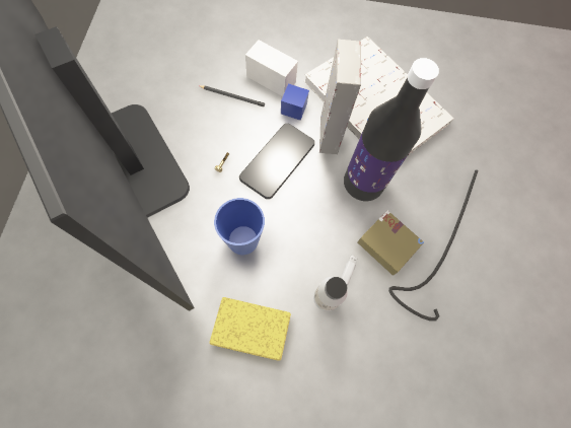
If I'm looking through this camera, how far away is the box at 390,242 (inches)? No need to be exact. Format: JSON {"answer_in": 25}
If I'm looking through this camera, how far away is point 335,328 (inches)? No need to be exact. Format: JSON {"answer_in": 25}
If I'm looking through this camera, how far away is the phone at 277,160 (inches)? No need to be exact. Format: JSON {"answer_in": 28}
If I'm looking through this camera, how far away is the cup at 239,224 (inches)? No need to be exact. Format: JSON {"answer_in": 26}
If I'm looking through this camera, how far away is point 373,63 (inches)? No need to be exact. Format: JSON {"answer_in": 31}
